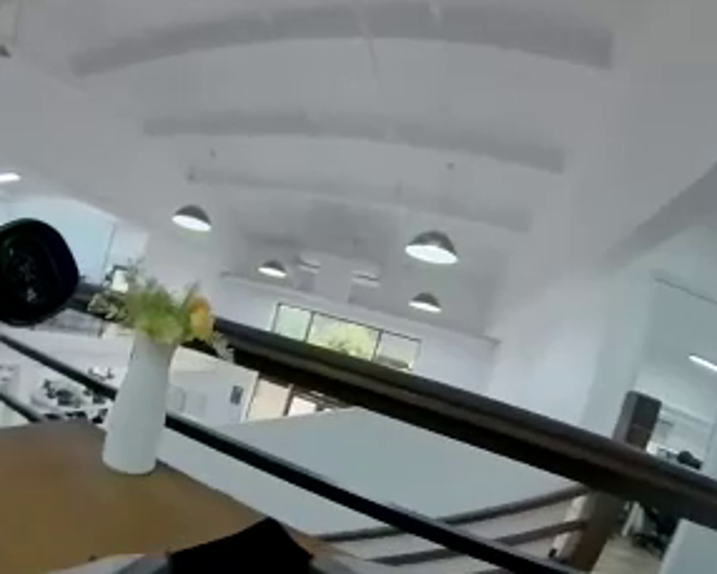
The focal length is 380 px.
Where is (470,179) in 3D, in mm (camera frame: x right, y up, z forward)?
(1191, 1141, 4205)

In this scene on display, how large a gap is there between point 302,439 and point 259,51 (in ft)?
10.691

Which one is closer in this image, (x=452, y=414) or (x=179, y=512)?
(x=179, y=512)

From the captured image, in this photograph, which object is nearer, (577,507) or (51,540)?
(51,540)

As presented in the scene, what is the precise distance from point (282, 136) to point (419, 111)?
150.5 centimetres

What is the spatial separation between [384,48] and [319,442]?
3020 millimetres

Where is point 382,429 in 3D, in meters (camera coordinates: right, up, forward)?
(0.151, -0.749, 1.969)

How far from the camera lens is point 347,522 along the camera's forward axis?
175.9 cm

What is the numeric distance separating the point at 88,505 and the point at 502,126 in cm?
396.5

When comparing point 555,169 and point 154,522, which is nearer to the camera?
point 154,522

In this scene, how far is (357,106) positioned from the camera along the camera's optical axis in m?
3.659

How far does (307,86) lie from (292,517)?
141.09 inches

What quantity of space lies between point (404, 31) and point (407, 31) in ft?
0.062

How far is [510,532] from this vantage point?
165.9 centimetres

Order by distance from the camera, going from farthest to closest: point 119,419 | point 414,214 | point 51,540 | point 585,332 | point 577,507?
point 414,214, point 585,332, point 577,507, point 119,419, point 51,540

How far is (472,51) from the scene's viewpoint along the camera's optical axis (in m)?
2.917

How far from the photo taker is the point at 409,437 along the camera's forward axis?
1936 mm

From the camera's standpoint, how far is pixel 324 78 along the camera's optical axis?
341.8cm

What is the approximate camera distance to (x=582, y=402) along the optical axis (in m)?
2.678

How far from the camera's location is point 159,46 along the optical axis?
10.220 ft

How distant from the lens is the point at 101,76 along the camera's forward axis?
3.338 metres

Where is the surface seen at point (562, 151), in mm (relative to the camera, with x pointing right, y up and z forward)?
(1899, 1266, 3541)

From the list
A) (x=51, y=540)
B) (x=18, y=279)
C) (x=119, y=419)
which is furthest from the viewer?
(x=119, y=419)
